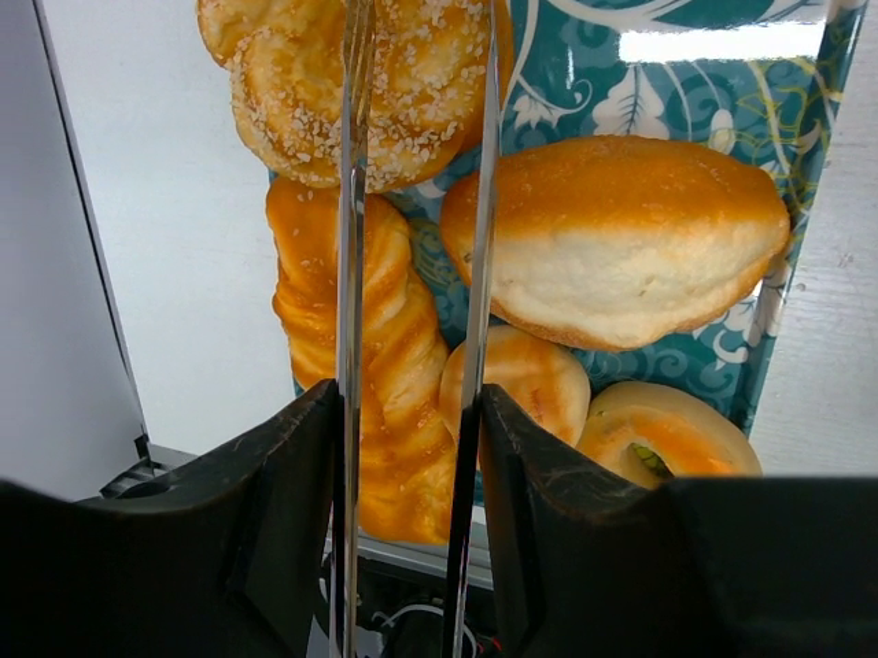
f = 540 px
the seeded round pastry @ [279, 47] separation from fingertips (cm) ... 15.7
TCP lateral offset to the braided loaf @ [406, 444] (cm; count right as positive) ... -0.8
